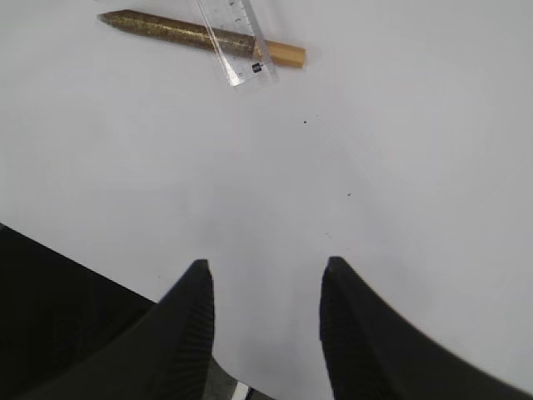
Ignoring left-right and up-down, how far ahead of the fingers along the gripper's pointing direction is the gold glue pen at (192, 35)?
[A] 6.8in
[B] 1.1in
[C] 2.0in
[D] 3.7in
[A]
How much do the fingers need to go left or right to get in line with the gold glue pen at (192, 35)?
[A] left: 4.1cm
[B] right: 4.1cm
[A]
